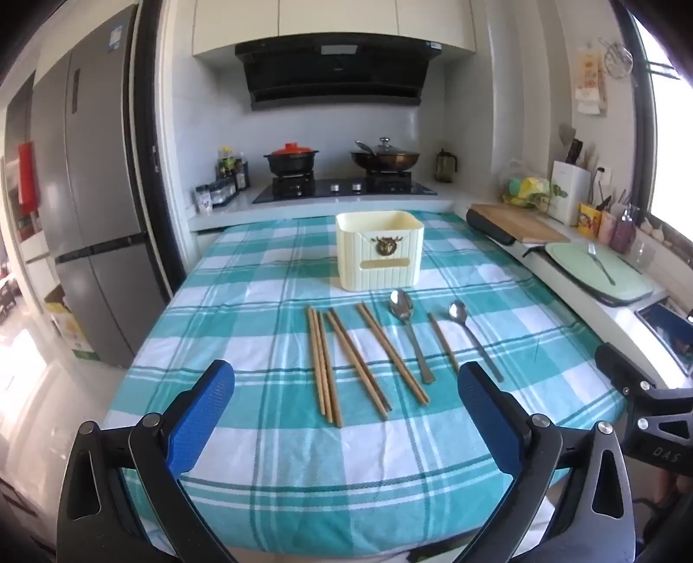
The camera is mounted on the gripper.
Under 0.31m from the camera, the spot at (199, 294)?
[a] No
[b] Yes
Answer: a
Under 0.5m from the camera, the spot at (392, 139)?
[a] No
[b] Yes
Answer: a
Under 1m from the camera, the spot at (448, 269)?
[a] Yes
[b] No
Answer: a
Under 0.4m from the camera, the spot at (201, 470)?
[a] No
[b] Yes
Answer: b
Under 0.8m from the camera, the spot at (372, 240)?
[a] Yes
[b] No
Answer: a
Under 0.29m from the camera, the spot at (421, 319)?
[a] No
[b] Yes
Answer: a
